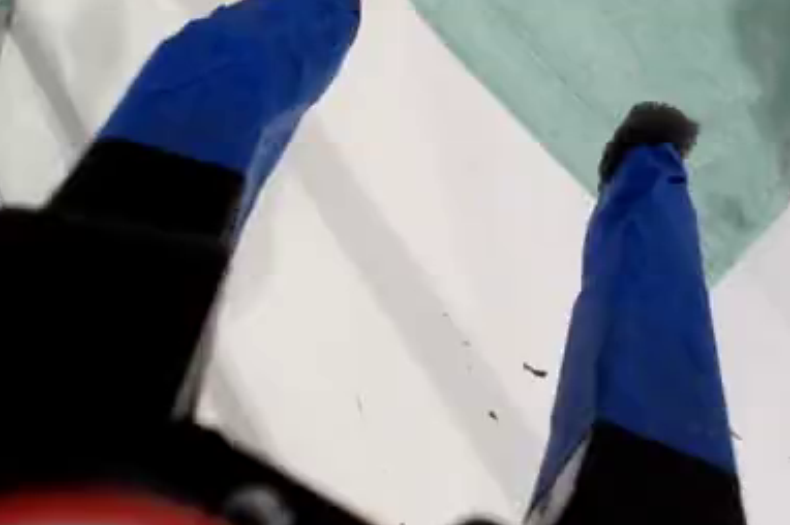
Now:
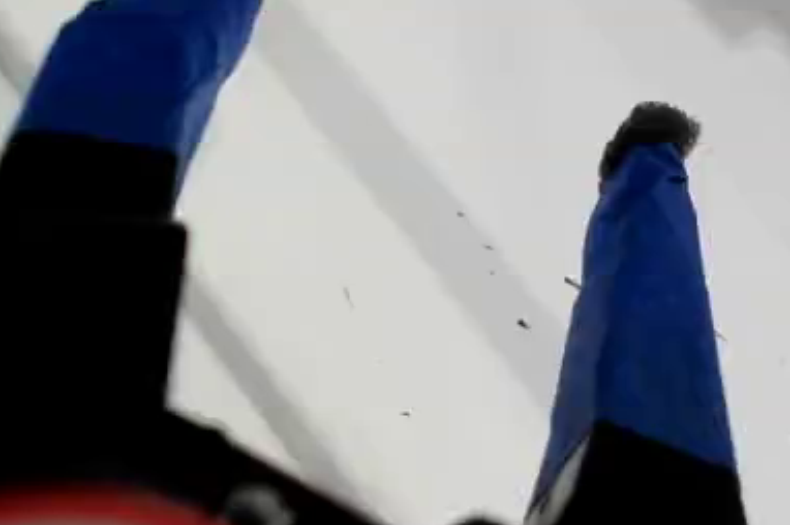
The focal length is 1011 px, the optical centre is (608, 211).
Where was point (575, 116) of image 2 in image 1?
[532, 212]
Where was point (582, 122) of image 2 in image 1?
[537, 217]
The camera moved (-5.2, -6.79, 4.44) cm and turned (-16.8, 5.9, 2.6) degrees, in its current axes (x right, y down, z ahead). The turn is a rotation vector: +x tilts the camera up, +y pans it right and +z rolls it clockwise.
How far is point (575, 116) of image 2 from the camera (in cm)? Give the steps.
Match in image 1: (532, 212)
Lens distortion: small
Without the rotation = (532, 212) rotated by (16.8, -5.9, -2.6) degrees = (413, -89)
Shift in y = -89 - 116 = -205 px
Pixels from centre = -89 - 211 = -300 px
Depth = (focal length * move down - pixels from centre * move ahead) / shift = (1011 * (-6.79) - (-300) * 4.44) / (-205) = (-6864.69 - (-1332)) / (-205) = -5532.69 / (-205) = 27.0 cm
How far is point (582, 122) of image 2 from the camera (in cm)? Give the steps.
Match in image 1: (537, 217)
Lens distortion: small
Without the rotation = (537, 217) rotated by (16.8, -5.9, -2.6) degrees = (419, -84)
Shift in y = -84 - 122 = -206 px
Pixels from centre = -84 - 211 = -295 px
Depth = (focal length * move down - pixels from centre * move ahead) / shift = (1011 * (-6.79) - (-295) * 4.44) / (-206) = (-6864.69 - (-1309.8)) / (-206) = -5554.89 / (-206) = 27.0 cm
